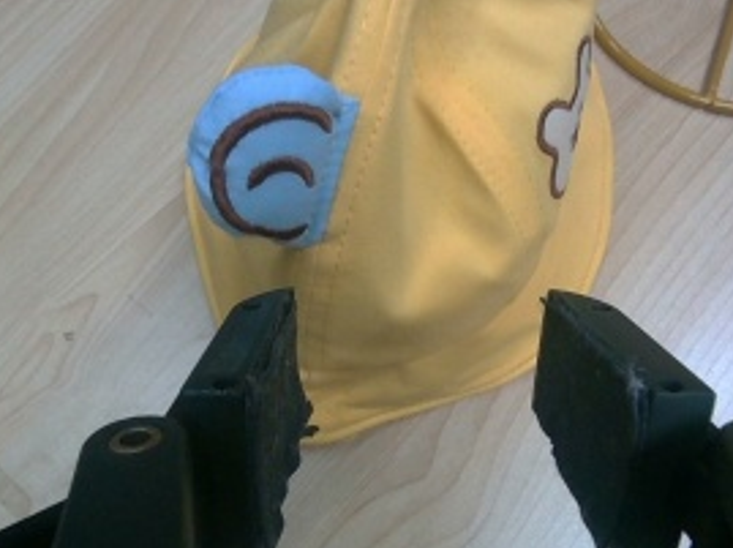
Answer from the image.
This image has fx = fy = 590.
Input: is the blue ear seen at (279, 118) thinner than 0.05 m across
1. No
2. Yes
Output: 2
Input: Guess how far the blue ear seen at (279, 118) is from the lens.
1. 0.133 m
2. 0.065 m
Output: 1
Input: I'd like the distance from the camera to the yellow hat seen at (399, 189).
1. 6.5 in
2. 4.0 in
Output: 1
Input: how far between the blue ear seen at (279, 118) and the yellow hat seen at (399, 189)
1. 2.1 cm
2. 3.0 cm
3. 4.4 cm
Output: 3
